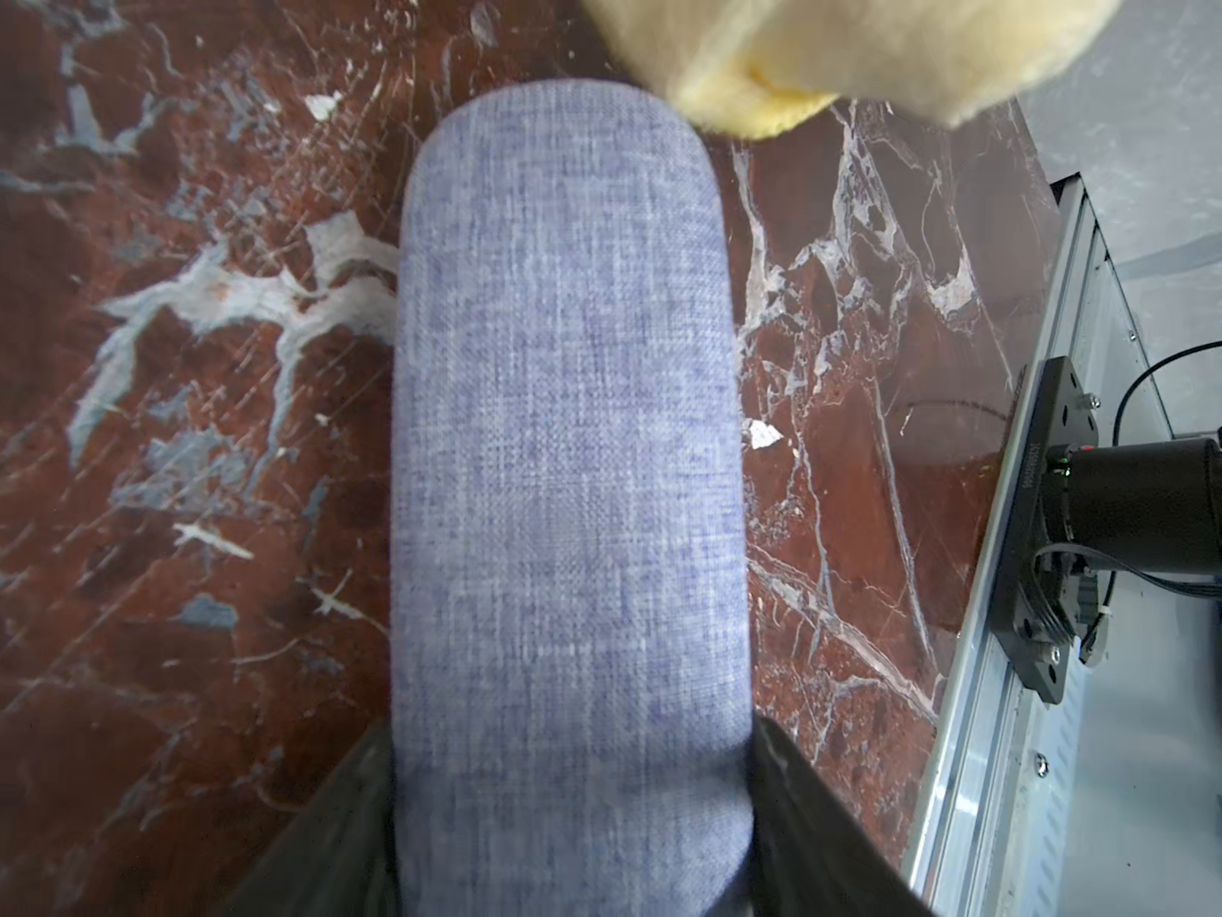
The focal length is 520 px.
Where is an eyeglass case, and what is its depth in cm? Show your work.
Pixel: (572, 476)
Edge pixels: (392, 498), (742, 498)
Apparent size = 742 − 392 = 350 px
True size ≈ 5.9 cm
Depth = focal length × true size ÷ apparent size = 520 × 5.9 ÷ 350 = 8.8 cm
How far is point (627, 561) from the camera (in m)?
0.080
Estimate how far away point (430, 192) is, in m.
0.091
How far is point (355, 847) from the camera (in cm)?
7.2
